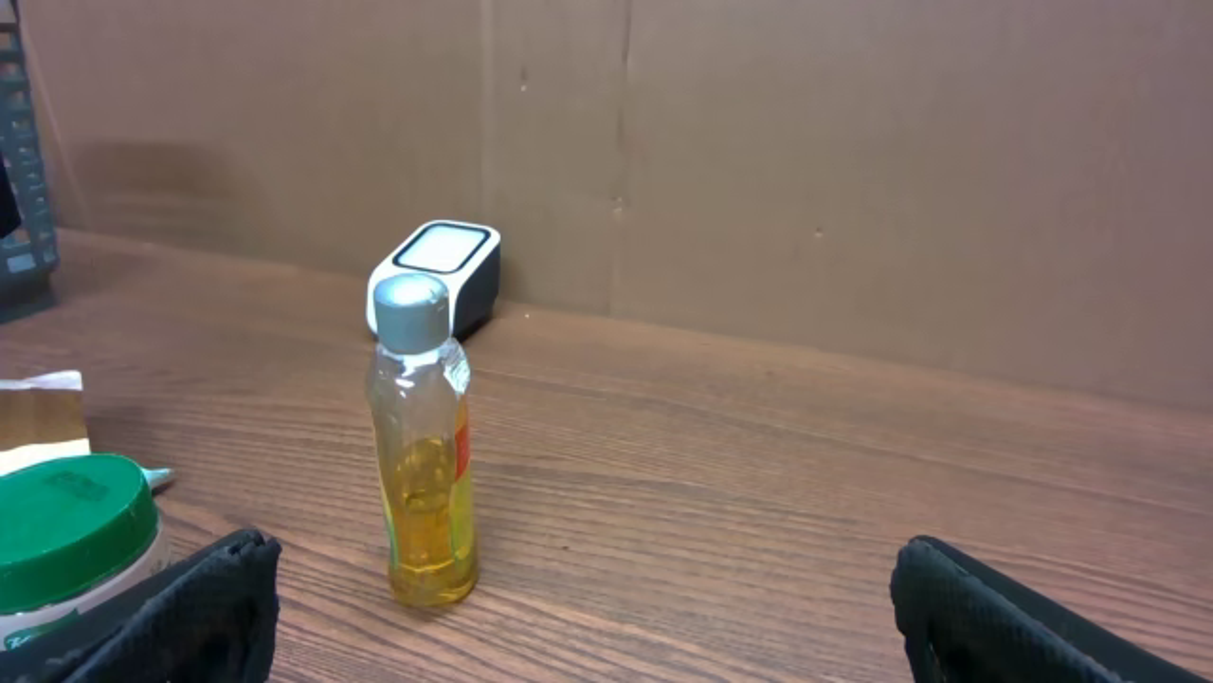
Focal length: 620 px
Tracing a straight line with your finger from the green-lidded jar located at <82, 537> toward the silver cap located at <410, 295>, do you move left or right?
Right.
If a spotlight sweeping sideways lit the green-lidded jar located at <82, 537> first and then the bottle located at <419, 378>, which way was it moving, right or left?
Right.
